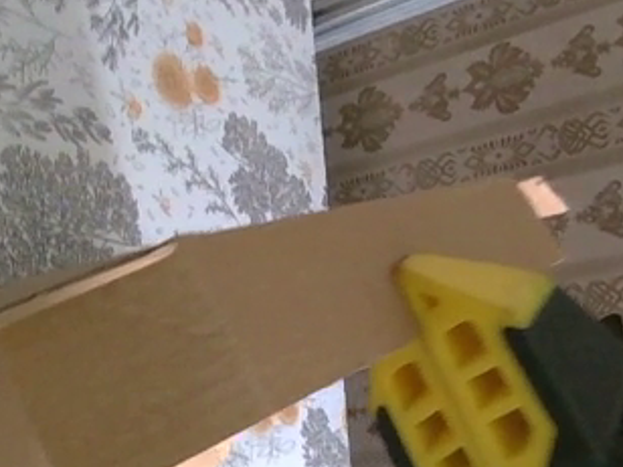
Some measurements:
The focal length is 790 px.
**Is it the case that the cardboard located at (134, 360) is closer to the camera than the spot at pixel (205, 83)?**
Yes

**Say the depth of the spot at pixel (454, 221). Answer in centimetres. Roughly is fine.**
Approx. 25 cm

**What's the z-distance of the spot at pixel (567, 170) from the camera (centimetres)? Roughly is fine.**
Approx. 68 cm

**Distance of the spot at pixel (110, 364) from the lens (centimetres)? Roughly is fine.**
Approx. 14 cm

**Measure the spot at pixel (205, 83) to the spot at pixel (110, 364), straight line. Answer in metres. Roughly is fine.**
Approx. 0.48 m

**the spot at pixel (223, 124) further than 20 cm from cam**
Yes

